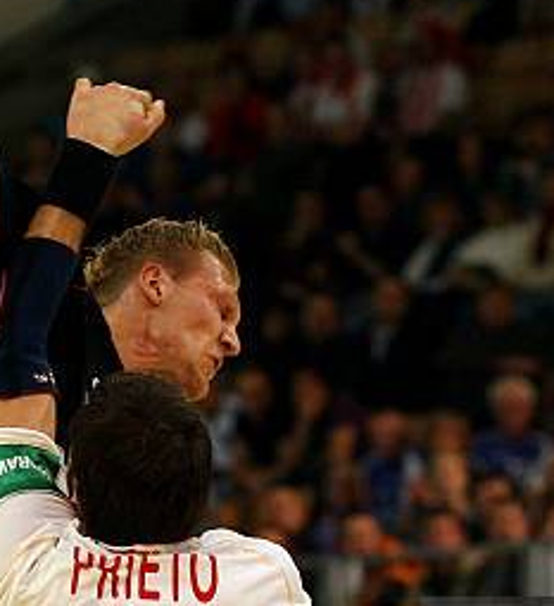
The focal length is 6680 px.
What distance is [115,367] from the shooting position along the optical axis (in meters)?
12.4

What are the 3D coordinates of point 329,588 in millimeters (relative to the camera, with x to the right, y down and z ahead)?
(219, 1197, 27998)

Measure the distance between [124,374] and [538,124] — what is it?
26.8 meters

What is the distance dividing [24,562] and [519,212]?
87.2ft

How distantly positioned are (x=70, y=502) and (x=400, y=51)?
3208 cm

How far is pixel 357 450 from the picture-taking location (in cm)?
3290

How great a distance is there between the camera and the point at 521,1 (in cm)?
4278

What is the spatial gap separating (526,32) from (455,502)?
548 inches

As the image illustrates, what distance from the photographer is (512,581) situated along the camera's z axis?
2693cm

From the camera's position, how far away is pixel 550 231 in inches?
1398

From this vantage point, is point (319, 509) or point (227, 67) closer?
point (319, 509)

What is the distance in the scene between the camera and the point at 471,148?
3833 cm

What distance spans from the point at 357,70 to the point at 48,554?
31.9 metres

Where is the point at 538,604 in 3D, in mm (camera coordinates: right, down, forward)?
(969, 1119, 24724)

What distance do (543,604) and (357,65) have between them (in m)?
18.1

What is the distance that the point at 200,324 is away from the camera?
40.4ft

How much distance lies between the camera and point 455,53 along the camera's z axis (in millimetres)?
42151

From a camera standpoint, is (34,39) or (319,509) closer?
(319,509)

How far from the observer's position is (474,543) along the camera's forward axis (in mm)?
28338

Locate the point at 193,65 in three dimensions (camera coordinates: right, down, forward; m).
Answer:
(-0.59, -1.69, 47.52)
